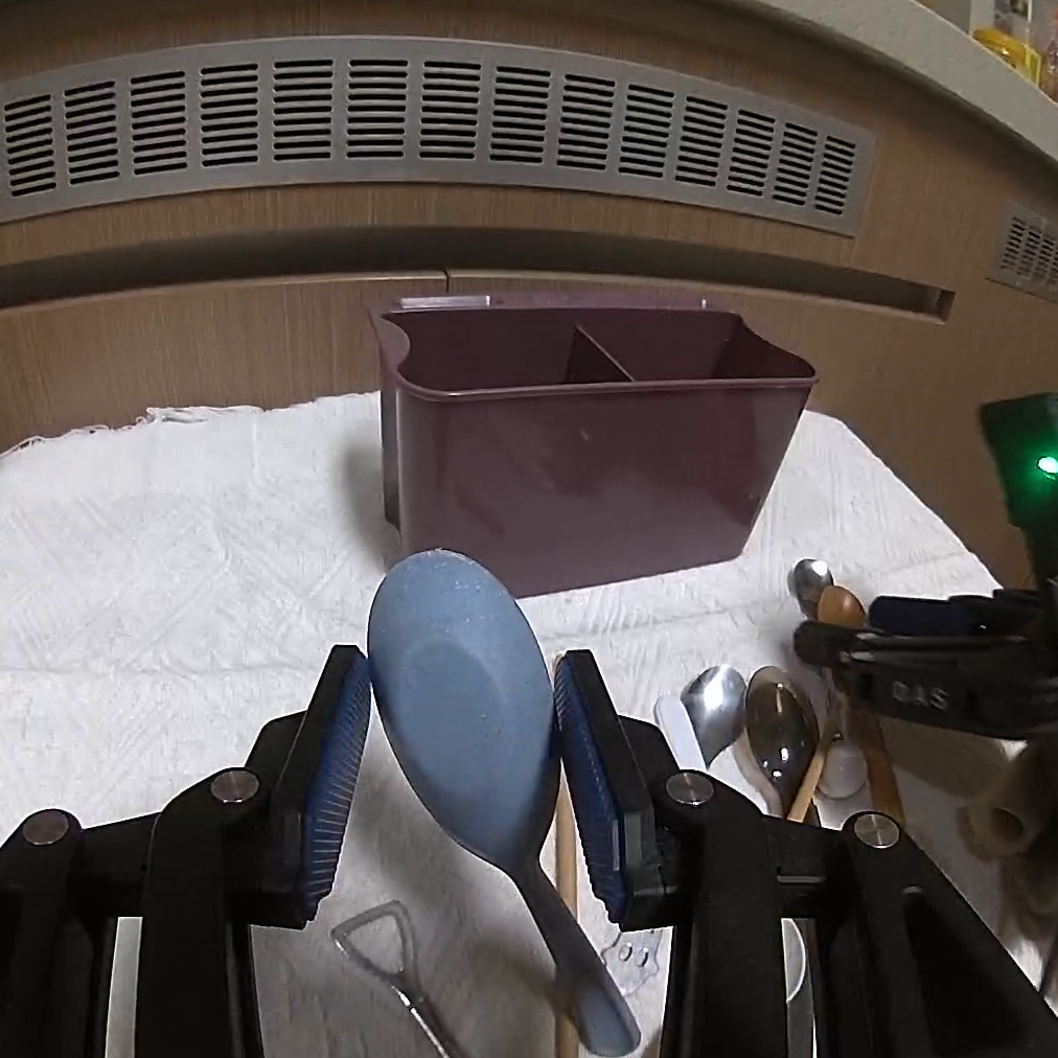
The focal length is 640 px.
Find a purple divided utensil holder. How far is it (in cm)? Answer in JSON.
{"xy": [591, 468], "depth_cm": 23.6}
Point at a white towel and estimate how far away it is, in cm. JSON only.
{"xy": [121, 604], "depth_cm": 24.6}
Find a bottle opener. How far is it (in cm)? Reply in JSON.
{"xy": [423, 1015], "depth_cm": 13.5}
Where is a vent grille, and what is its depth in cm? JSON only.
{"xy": [393, 122], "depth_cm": 28.1}
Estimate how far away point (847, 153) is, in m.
0.322
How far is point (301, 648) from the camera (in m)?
0.240
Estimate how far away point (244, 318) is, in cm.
33.1
